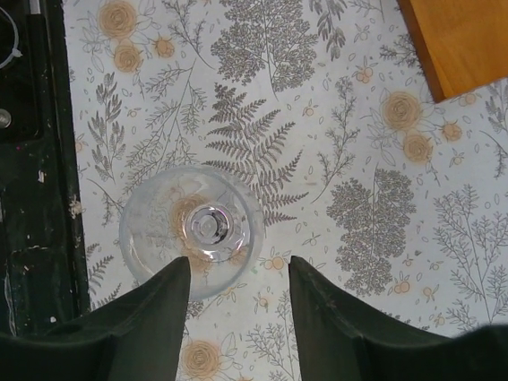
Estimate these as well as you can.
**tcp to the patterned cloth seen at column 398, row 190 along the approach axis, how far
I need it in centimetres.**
about 17.1 centimetres

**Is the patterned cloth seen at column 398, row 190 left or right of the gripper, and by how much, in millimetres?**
159 millimetres right

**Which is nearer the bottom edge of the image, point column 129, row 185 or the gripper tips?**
the gripper tips

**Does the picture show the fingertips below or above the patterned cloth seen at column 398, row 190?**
below

